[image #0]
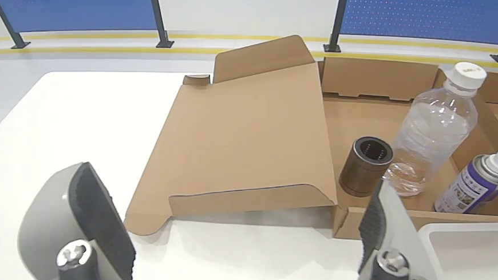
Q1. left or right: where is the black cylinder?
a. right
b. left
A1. a. right

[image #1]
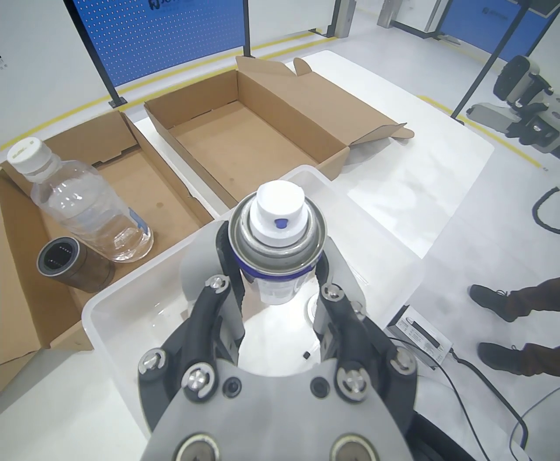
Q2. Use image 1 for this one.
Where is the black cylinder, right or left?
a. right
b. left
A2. b. left

